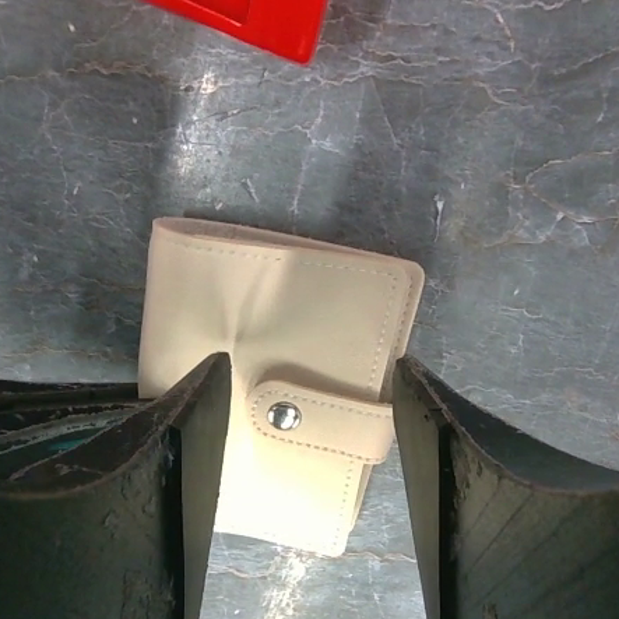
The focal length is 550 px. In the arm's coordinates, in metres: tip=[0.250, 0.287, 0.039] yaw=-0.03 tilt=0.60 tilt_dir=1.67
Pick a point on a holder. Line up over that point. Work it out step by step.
Holder: at (294, 317)
Spot straight below the gripper: (312, 355)
Offset right in the picture: about -0.005 m
Offset up in the picture: about 0.012 m
Picture right, in the arm's axes = (cos(yaw), sin(yaw)) = (cos(-0.03), sin(-0.03)) = (1.000, -0.030)
Picture up, in the arm's axes = (-sin(yaw), cos(yaw)) = (0.030, 1.000)
Move = offset right * picture right + offset up * picture up = -0.005 * (1.000, -0.030) + 0.012 * (0.030, 1.000) = (-0.005, 0.012) m
Goal = tip + move = (0.250, 0.287) + (-0.005, 0.012) = (0.245, 0.299) m
Distance to move = sqrt((-0.005)^2 + 0.012^2) = 0.013 m
Lined up to begin with (within 0.02 m)? 0.013 < 0.02, so yes
